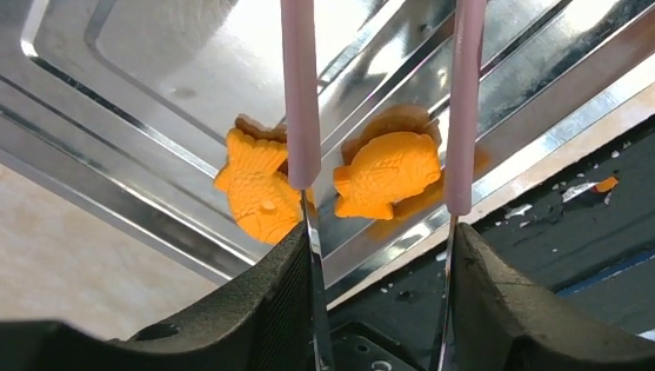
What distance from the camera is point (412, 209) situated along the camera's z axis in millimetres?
244

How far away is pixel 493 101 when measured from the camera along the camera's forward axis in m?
0.20

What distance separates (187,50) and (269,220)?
0.283ft

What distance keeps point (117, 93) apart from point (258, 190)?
0.253ft

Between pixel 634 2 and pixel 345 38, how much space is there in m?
0.11

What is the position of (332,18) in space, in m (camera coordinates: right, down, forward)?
(0.002, -0.064, 0.194)

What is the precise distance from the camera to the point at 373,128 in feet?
0.73

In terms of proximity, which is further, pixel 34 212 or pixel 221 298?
pixel 34 212

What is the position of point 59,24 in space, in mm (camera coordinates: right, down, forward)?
(-111, -67, 222)

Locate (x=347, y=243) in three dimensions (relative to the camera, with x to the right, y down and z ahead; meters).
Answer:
(0.012, 0.031, 0.277)

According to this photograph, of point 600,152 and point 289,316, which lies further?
point 600,152

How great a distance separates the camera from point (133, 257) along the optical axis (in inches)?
12.78

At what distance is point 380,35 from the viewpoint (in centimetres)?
19.4

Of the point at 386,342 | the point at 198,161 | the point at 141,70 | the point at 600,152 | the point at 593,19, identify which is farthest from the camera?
the point at 386,342

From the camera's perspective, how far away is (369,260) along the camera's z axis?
0.890ft

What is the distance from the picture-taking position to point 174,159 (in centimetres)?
26.1

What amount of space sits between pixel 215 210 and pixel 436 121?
131 millimetres

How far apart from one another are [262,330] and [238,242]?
0.22 metres

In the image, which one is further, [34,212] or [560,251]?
[34,212]

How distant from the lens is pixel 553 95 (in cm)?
19.1

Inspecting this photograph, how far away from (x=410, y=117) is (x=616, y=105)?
3.20 inches

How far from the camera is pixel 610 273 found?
244mm

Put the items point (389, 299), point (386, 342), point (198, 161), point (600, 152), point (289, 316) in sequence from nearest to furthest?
point (289, 316), point (600, 152), point (198, 161), point (389, 299), point (386, 342)
